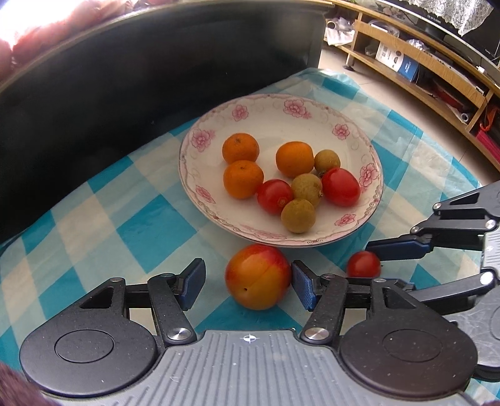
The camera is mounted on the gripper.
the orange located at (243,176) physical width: 31 millimetres
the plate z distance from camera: 241 millimetres
